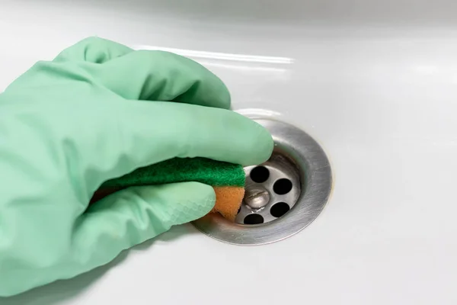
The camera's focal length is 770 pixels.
Q: The sponge at column 183, row 173 to the stainless steel drain ring at column 307, row 191, how far?
A: about 0.063 m
Q: Between the spot at pixel column 421, row 20 and the spot at pixel column 64, row 189, what's closest to the camera?
A: the spot at pixel column 64, row 189
Q: i need the depth for the stainless steel drain ring
A: about 0.377 m
Q: Can you tell how far the sponge at column 183, row 173 is from the camera?
A: about 0.356 m
Q: I want to know how far the spot at pixel column 186, row 129 is from the camera.
A: about 0.342 m
Q: What's the camera depth reading for the spot at pixel column 39, row 110?
A: about 0.328 m
Q: Please estimate how far the spot at pixel column 186, row 129 lies from the spot at pixel column 421, row 20.
A: about 0.136 m
